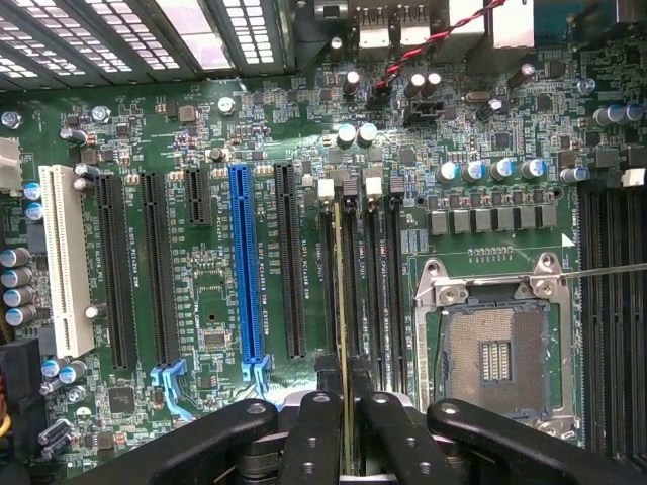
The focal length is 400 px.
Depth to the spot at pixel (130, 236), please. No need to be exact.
7 inches
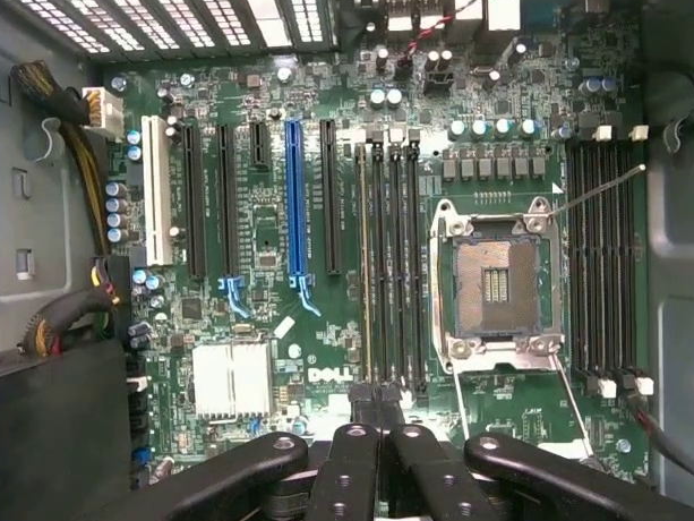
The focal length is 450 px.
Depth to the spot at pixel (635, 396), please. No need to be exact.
10 inches
